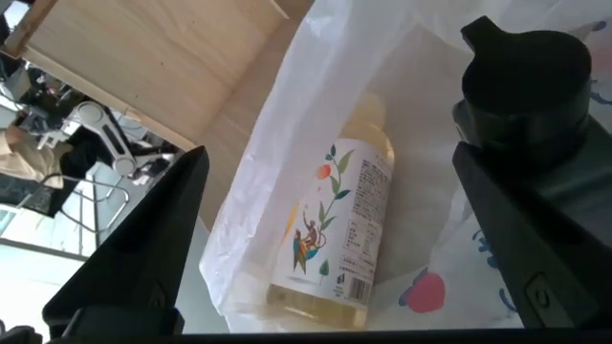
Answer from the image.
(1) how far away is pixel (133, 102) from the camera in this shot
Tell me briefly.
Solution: The z-distance from the camera to pixel (133, 102) is 48.0 centimeters.
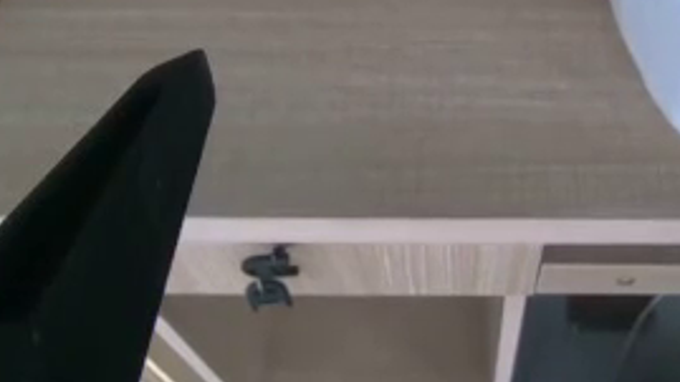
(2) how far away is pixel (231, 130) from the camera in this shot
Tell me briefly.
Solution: The z-distance from the camera to pixel (231, 130) is 44.6 centimeters.
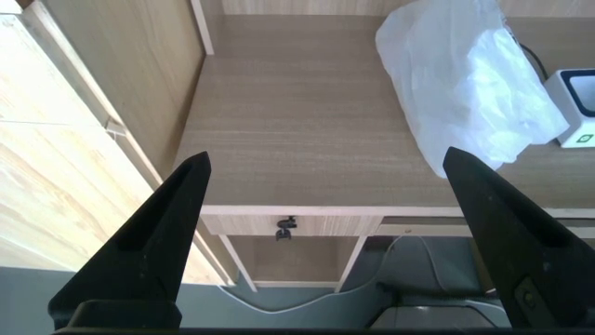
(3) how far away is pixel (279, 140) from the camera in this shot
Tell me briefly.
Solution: The z-distance from the camera to pixel (279, 140) is 47.7 centimeters.
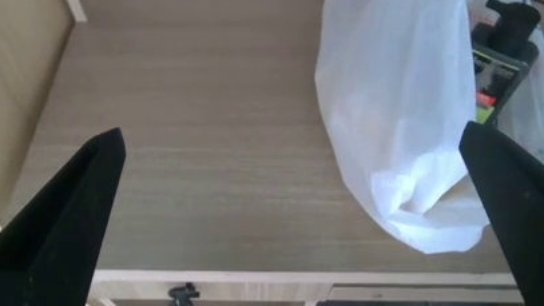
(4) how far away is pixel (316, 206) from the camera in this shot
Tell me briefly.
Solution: The z-distance from the camera to pixel (316, 206) is 42.0 centimeters.
